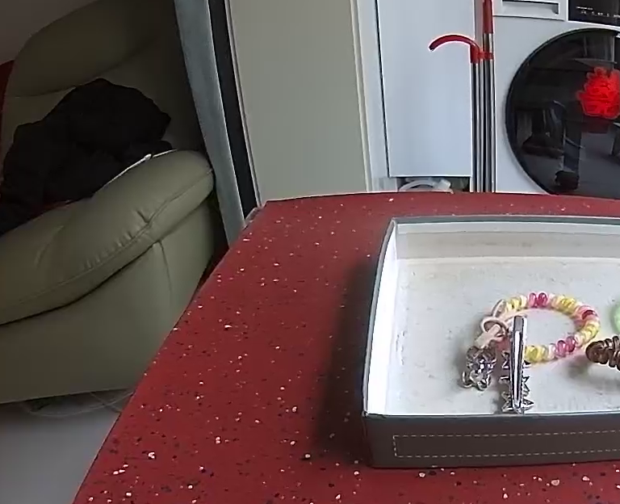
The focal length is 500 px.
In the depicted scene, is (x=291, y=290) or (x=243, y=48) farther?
(x=243, y=48)

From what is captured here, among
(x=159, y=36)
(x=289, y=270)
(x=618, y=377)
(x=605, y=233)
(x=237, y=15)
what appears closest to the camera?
(x=618, y=377)

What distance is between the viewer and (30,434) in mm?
1122

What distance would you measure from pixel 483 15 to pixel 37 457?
1421mm

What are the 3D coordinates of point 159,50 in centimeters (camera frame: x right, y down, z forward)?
(-45.8, -60.5, 134.6)

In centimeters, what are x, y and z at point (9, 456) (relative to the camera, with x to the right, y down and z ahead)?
(-82.3, 46.3, 106.4)

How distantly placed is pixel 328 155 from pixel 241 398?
82.2 cm

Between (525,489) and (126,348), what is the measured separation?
91.6 centimetres

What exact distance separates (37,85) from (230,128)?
0.80m

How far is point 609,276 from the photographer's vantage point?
0.32 meters

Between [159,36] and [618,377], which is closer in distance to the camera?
[618,377]

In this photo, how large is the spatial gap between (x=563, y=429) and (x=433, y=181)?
3.975 ft

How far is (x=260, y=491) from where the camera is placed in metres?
0.22

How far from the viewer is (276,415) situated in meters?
0.27

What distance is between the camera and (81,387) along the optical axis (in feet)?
3.37

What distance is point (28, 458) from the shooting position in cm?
104.7

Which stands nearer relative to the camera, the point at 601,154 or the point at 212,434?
the point at 212,434

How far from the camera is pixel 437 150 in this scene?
1.30 meters

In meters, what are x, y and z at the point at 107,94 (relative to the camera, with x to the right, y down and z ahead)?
(-0.555, -0.444, 1.234)

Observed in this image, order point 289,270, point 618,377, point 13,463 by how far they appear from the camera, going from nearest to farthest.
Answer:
point 618,377, point 289,270, point 13,463

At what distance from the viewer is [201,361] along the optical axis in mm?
326

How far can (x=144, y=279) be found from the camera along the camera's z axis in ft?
3.00

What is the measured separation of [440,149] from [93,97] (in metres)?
0.94
